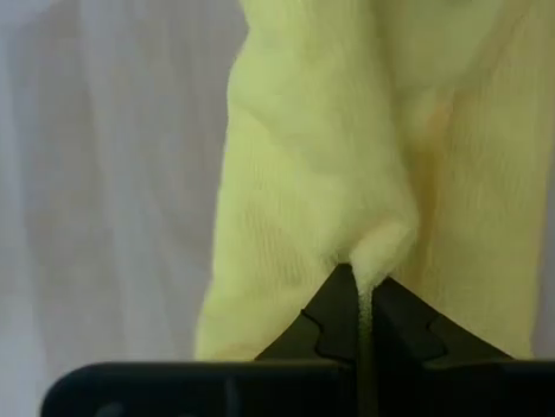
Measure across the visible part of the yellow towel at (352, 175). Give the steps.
Real size ≈ 10.9 cm
Endpoints: (225, 160), (544, 198)
Size in the image = √((544 − 225)² + (198 − 160)²) = 321 px
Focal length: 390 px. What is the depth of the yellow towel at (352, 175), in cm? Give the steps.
Depth = focal length × real size / size in the image = 390 × 10.9 / 321 = 13.2 cm
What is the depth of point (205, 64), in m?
0.16
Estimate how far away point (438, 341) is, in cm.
6.3
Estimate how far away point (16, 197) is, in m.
0.18
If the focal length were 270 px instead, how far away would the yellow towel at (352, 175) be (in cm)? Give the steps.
Depth = focal length × real size / size in the image = 270 × 10.9 / 321 = 9.2 cm
